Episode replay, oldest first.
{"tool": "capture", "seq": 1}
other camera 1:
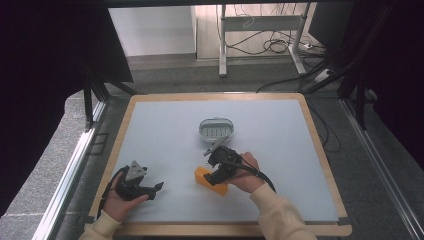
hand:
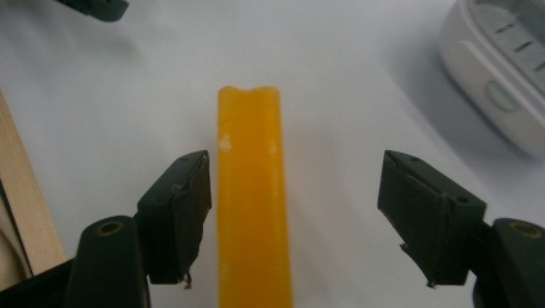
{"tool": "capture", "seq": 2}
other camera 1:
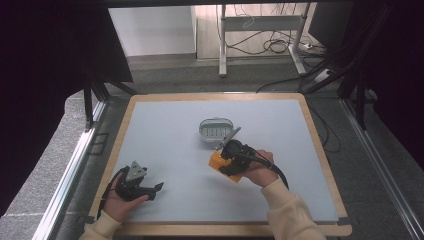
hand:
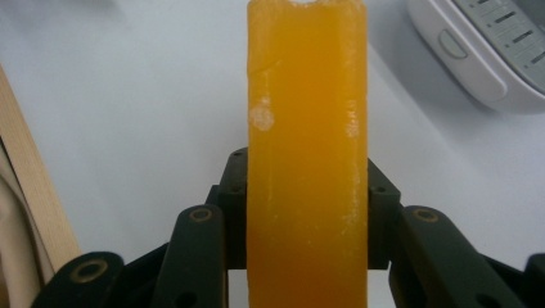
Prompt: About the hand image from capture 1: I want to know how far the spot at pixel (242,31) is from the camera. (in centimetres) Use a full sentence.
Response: The range from the camera to the spot at pixel (242,31) is 21.1 centimetres.

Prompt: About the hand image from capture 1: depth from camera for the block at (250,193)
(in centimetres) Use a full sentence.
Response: The block at (250,193) has a depth from the camera of 11.2 centimetres.

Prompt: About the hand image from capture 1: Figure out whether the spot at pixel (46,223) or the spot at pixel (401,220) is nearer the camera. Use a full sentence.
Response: For the spot at pixel (401,220) versus the spot at pixel (46,223), closer to the camera is the spot at pixel (401,220).

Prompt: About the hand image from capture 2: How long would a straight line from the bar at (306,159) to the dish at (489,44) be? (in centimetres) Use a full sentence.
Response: As the crow flies, the bar at (306,159) to the dish at (489,44) is 14.6 centimetres.

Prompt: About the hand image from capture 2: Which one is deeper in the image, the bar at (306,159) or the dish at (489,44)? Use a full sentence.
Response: Between the dish at (489,44) and the bar at (306,159), the one lying at greater depth is the dish.

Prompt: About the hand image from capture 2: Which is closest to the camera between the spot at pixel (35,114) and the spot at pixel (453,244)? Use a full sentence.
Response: Of the spot at pixel (453,244) and the spot at pixel (35,114), the one nearer the lens is the spot at pixel (453,244).

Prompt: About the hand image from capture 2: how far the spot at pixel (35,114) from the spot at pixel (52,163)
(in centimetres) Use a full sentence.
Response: The 3D distance between the spot at pixel (35,114) and the spot at pixel (52,163) comes to 3.8 centimetres.

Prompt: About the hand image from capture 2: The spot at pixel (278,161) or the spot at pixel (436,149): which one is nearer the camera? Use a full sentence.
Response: Of the spot at pixel (278,161) and the spot at pixel (436,149), the shallower in depth is the spot at pixel (278,161).

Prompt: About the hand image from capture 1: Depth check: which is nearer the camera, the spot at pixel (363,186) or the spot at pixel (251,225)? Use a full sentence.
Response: Of the spot at pixel (363,186) and the spot at pixel (251,225), the lower depth value goes to the spot at pixel (251,225).

